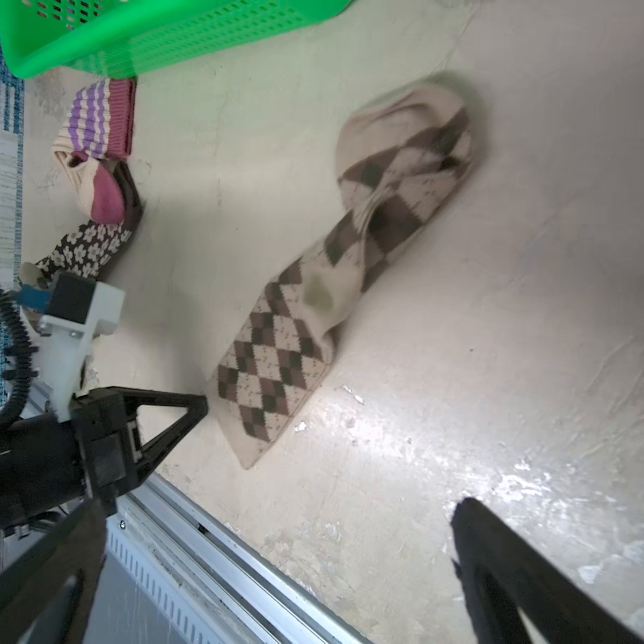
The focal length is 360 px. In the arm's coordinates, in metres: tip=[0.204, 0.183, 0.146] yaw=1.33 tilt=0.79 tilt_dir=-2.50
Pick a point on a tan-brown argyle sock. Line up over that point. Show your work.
Tan-brown argyle sock: pixel (408, 146)
Going straight down, the gripper lands at: (433, 417)
Offset right in the picture: about -0.008 m
Offset up in the picture: about 0.139 m
Picture right, in the arm's axes = (cos(yaw), sin(yaw)) = (cos(1.33), sin(1.33)) = (0.238, 0.971)
Picture up, in the arm's axes = (-sin(yaw), cos(yaw)) = (-0.971, 0.238)
Move = offset right * picture right + offset up * picture up = -0.008 * (0.238, 0.971) + 0.139 * (-0.971, 0.238) = (-0.137, 0.025) m
New position = tip + move = (0.204, 0.183) + (-0.137, 0.025) = (0.067, 0.208) m
Length of the move = sqrt((-0.137)^2 + 0.025^2) = 0.139 m
Lined up to begin with (within 0.02 m)? 0.139 >= 0.02, so no
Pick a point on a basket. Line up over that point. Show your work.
Basket: pixel (115, 38)
Going straight down, the gripper lands at: (433, 417)
Offset right in the picture: about -0.163 m
Offset up in the picture: about 0.215 m
Picture right, in the arm's axes = (cos(yaw), sin(yaw)) = (cos(1.33), sin(1.33)) = (0.238, 0.971)
Picture up, in the arm's axes = (-sin(yaw), cos(yaw)) = (-0.971, 0.238)
Move = offset right * picture right + offset up * picture up = -0.163 * (0.238, 0.971) + 0.215 * (-0.971, 0.238) = (-0.248, -0.107) m
New position = tip + move = (0.204, 0.183) + (-0.248, -0.107) = (-0.044, 0.076) m
Length of the move = sqrt((-0.248)^2 + (-0.107)^2) = 0.270 m
Lined up to begin with (within 0.02 m)? 0.270 >= 0.02, so no
